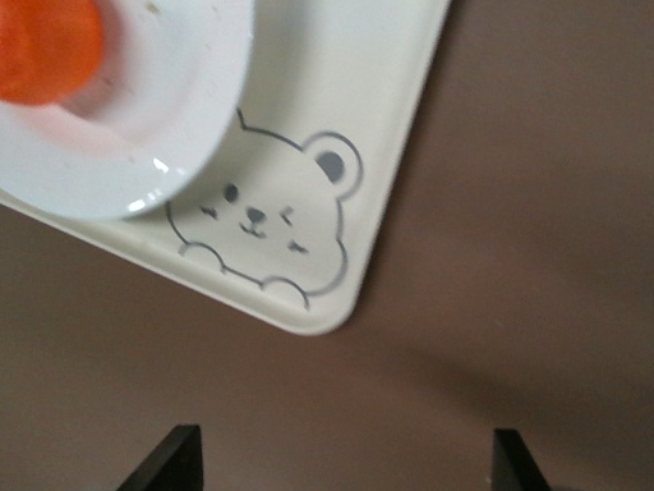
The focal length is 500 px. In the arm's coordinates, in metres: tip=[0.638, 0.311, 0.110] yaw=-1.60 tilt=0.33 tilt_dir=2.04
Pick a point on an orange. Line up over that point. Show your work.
Orange: pixel (36, 15)
Where the gripper would land: (420, 316)
Gap right in the picture: about -0.169 m
Gap up in the picture: about 0.151 m
Picture right, in the arm's axes = (cos(yaw), sin(yaw)) = (cos(-1.60), sin(-1.60)) = (-0.029, -1.000)
Picture up, in the arm's axes = (-sin(yaw), cos(yaw)) = (1.000, -0.029)
Move = gap right * picture right + gap up * picture up = -0.169 * (-0.029, -1.000) + 0.151 * (1.000, -0.029) = (0.156, 0.165) m
New position = tip + move = (0.638, 0.311) + (0.156, 0.165) = (0.794, 0.476) m
Distance to move = sqrt(0.156^2 + 0.165^2) = 0.227 m
Lined up already (within 0.02 m)? 0.227 >= 0.02, so no
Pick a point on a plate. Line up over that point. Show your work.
Plate: pixel (109, 152)
Where the gripper would land: (420, 316)
Gap right in the picture: about -0.174 m
Gap up in the picture: about 0.088 m
Picture right, in the arm's axes = (cos(yaw), sin(yaw)) = (cos(-1.60), sin(-1.60)) = (-0.029, -1.000)
Picture up, in the arm's axes = (-sin(yaw), cos(yaw)) = (1.000, -0.029)
Move = gap right * picture right + gap up * picture up = -0.174 * (-0.029, -1.000) + 0.088 * (1.000, -0.029) = (0.093, 0.171) m
New position = tip + move = (0.638, 0.311) + (0.093, 0.171) = (0.731, 0.482) m
Distance to move = sqrt(0.093^2 + 0.171^2) = 0.195 m
Lined up already (within 0.02 m)? 0.195 >= 0.02, so no
